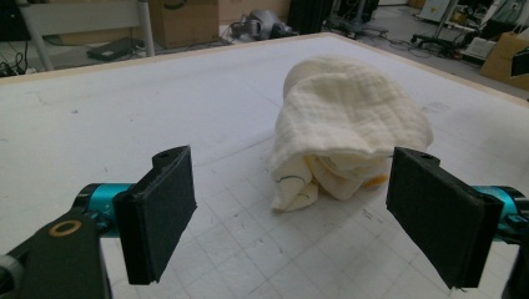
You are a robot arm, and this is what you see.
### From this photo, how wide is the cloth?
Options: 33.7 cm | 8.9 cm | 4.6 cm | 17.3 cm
8.9 cm

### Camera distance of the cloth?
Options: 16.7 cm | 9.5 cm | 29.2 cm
16.7 cm

